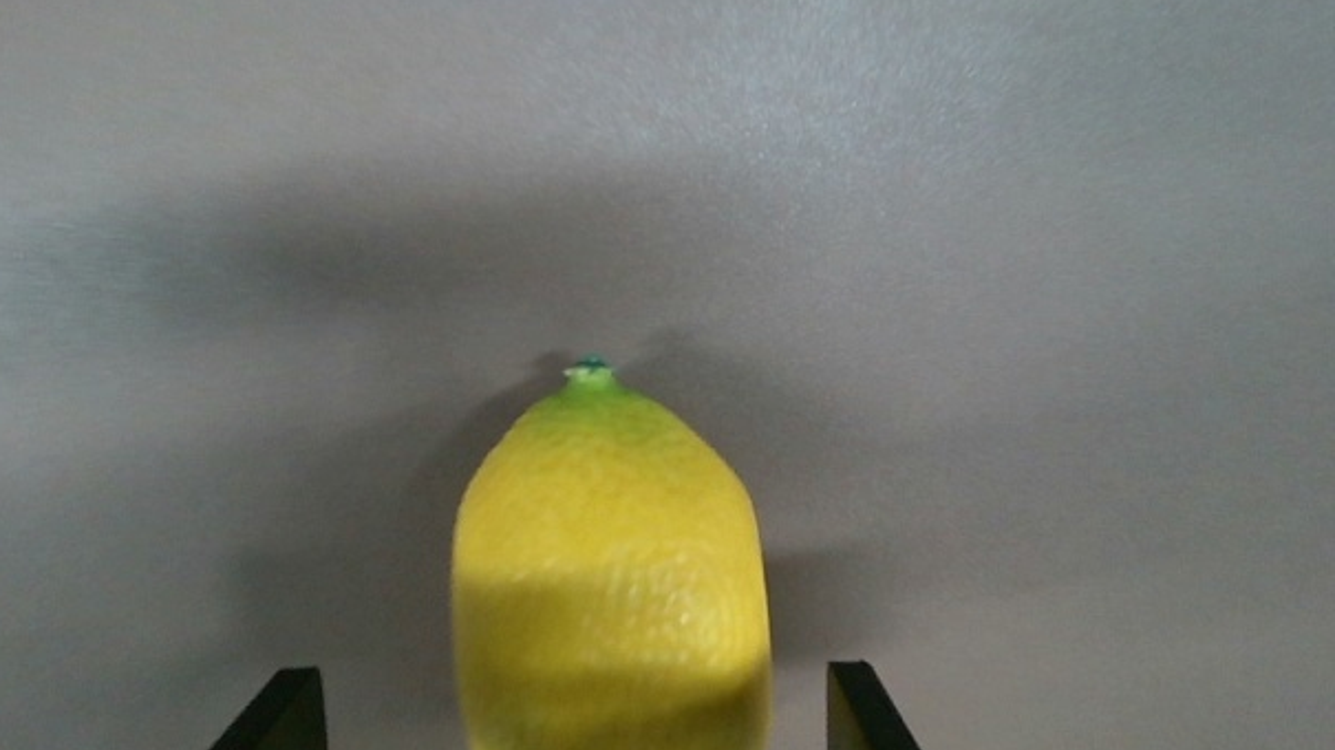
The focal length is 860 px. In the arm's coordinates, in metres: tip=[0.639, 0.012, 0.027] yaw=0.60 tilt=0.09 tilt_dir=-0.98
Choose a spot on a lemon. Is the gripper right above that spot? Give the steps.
Lemon: at (614, 618)
Spot straight below the gripper: (578, 675)
Error right in the image ~ 0.008 m
Error up in the image ~ 0.024 m
Image right, in the arm's axes = (cos(yaw), sin(yaw)) = (cos(0.60), sin(0.60)) = (0.825, 0.565)
Image up, in the arm's axes = (-sin(yaw), cos(yaw)) = (-0.565, 0.825)
Move = error right * image right + error up * image up = 0.008 * (0.825, 0.565) + 0.024 * (-0.565, 0.825) = (-0.007, 0.024) m
Target = tip + move = (0.639, 0.012) + (-0.007, 0.024) = (0.632, 0.036) m
Distance to move = sqrt((-0.007)**2 + 0.024**2) = 0.025 m
Lined up (within 0.02 m)? 0.025 >= 0.02, so no
